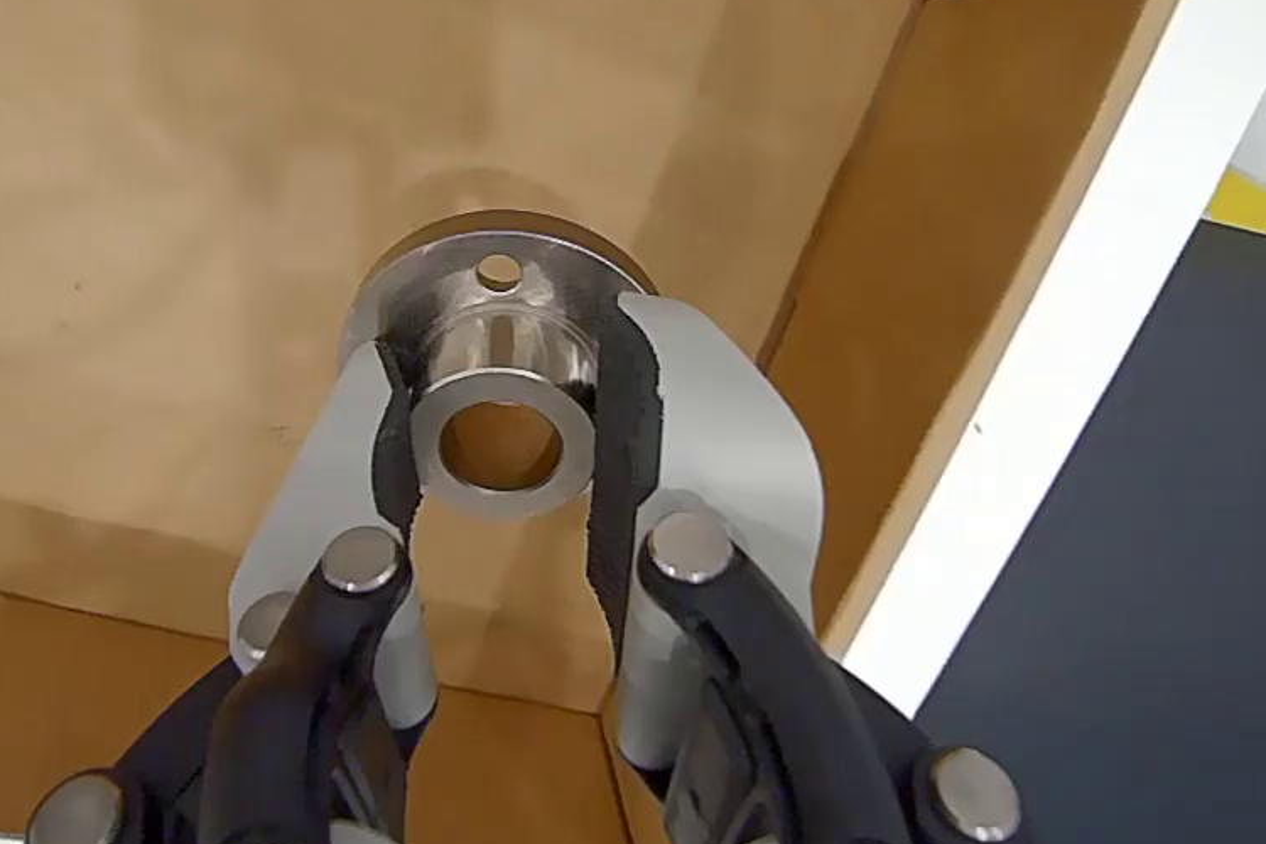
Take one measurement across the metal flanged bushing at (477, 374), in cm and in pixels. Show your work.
Actual size: about 5.0 cm
Endpoints: (437, 494), (531, 213)
Size in the image = sqrt((531 - 437)^2 + (494 - 213)^2) = 296 px
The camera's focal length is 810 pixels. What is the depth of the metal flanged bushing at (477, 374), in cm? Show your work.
Depth = focal length * actual size / size in the image = 810 * 5.0 / 296 = 13.7 cm
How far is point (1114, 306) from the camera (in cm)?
21.0
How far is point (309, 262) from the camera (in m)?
0.177
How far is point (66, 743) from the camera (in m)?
0.166
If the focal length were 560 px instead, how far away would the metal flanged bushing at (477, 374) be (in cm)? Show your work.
Depth = focal length * actual size / size in the image = 560 * 5.0 / 296 = 9.5 cm
